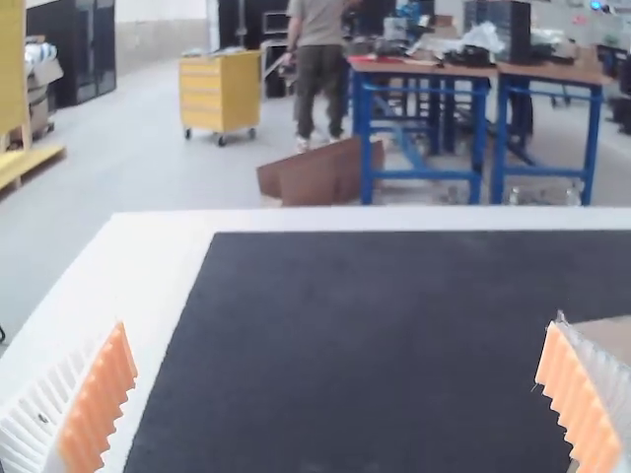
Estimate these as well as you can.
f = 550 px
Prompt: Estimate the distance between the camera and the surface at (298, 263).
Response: Approx. 0.86 m.

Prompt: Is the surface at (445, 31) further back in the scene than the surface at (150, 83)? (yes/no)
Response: No.

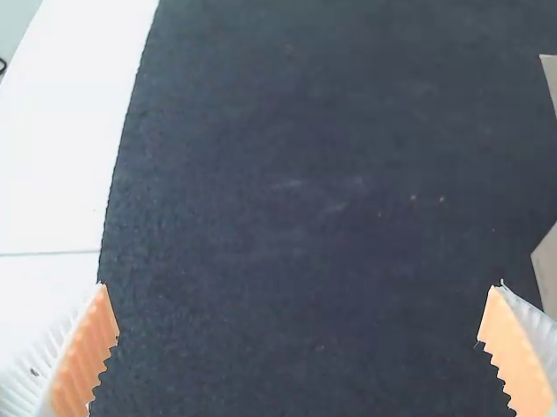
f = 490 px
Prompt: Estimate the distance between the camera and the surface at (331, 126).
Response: Approx. 0.47 m.

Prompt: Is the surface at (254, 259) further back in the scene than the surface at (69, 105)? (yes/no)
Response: No.

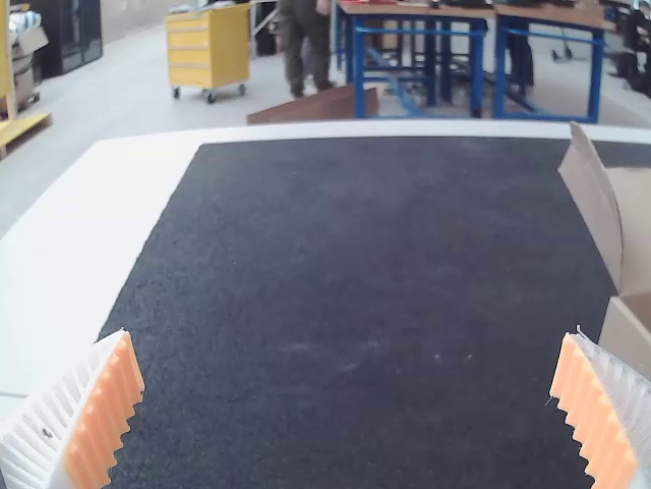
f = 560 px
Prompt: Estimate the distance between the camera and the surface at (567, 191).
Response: Approx. 0.72 m.

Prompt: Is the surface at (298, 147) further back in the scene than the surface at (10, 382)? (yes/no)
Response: Yes.

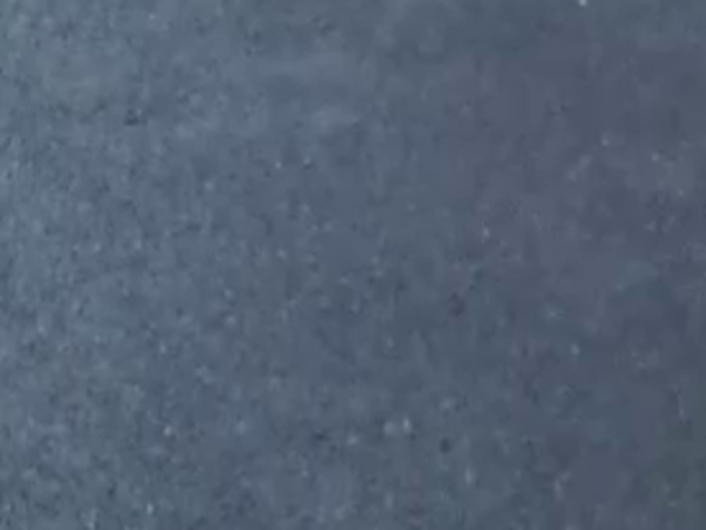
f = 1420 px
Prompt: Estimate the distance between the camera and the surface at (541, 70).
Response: Approx. 0.37 m.

